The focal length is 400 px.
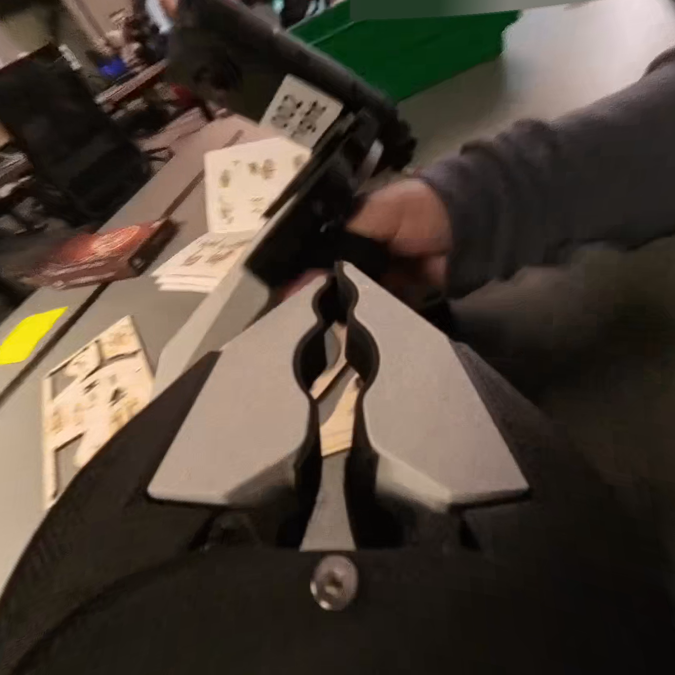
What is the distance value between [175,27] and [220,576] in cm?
19.8

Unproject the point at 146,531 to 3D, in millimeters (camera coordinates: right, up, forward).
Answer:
(-28, -29, 61)

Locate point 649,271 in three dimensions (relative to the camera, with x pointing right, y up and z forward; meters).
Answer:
(0.161, 0.035, 0.202)

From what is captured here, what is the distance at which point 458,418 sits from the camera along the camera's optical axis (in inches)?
3.11

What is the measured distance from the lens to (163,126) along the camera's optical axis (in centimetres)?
469.7

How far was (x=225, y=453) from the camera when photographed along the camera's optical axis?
72 mm

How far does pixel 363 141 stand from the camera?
158 millimetres

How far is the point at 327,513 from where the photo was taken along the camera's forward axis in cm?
19.0

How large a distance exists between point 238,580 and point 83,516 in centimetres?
2.9

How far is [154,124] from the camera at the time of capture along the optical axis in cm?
473.1

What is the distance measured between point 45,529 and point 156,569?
0.066 ft

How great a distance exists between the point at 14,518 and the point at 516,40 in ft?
2.250

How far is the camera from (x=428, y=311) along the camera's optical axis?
0.235 m

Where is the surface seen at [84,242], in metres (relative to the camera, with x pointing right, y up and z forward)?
(-0.350, 0.135, 0.542)

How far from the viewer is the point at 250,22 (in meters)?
0.161

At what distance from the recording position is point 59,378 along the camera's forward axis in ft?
1.214

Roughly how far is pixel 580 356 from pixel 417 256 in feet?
0.297

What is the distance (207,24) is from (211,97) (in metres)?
0.034
